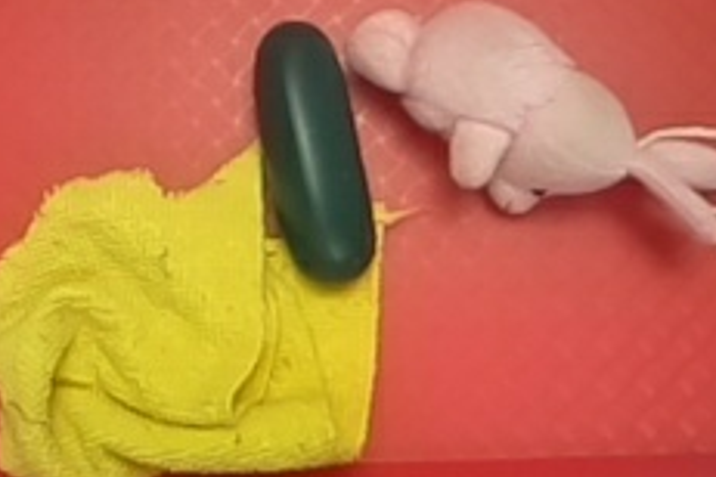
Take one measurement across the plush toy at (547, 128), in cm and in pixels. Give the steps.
Real size ≈ 4.1 cm
Edge pixels: (502, 210), (579, 72)
Size in the image = √((579 − 502)² + (210 − 72)²) = 158 px
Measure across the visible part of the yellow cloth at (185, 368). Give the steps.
Real size ≈ 7.5 cm
Edge pixels: (159, 189), (200, 471)
Size in the image = √((200 − 159)² + (471 − 189)²) = 285 px
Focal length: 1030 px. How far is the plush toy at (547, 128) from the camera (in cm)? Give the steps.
Depth = focal length × real size ÷ size in the image = 1030 × 4.1 ÷ 158 = 26.7 cm
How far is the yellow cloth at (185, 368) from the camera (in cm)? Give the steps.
Depth = focal length × real size ÷ size in the image = 1030 × 7.5 ÷ 285 = 27.1 cm
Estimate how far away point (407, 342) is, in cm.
28.6
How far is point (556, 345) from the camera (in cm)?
28.6
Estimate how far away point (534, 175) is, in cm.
26.3
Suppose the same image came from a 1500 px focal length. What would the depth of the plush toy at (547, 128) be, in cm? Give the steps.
Depth = focal length × real size ÷ size in the image = 1500 × 4.1 ÷ 158 = 38.9 cm
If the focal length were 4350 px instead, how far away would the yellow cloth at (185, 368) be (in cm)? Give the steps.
Depth = focal length × real size ÷ size in the image = 4350 × 7.5 ÷ 285 = 114.5 cm
